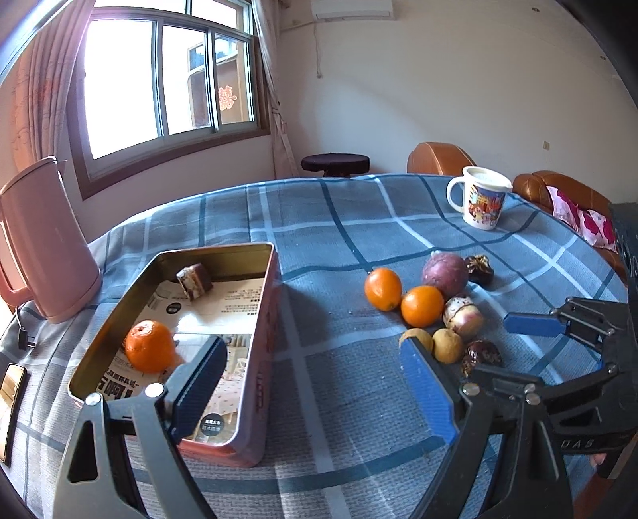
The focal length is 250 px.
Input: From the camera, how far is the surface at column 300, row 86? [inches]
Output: 77.1
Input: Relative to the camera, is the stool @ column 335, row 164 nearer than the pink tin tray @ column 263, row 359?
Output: No.
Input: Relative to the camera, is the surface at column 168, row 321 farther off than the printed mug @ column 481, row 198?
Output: No.
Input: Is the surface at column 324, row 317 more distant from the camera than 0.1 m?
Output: Yes.
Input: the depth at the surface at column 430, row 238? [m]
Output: 0.333
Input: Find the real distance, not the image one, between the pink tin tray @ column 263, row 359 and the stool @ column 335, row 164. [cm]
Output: 198.0
